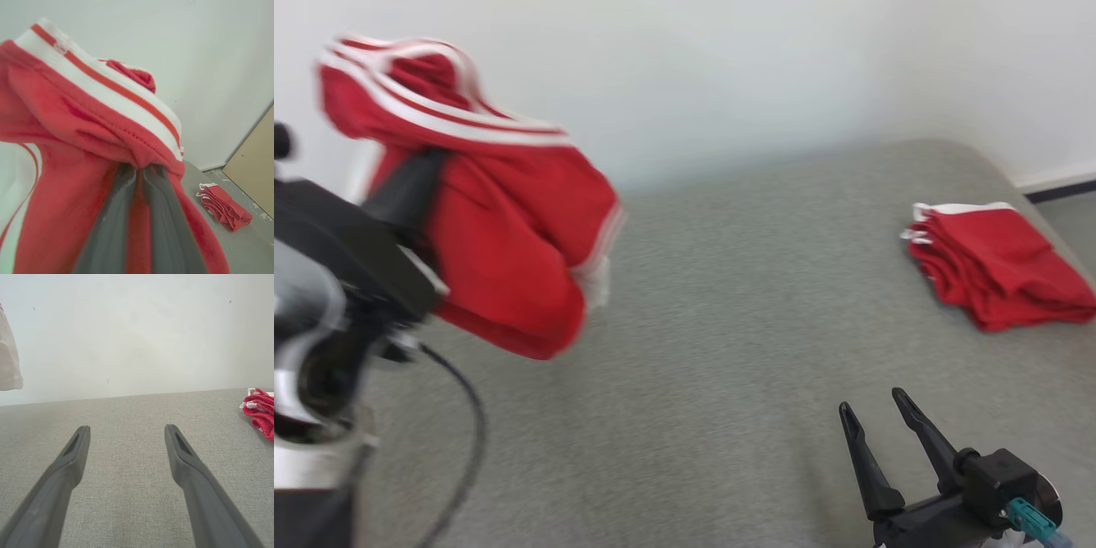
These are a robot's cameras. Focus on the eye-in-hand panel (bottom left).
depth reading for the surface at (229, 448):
271 mm
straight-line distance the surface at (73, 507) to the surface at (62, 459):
162 mm
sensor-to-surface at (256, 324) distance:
560 mm
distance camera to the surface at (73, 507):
210 mm
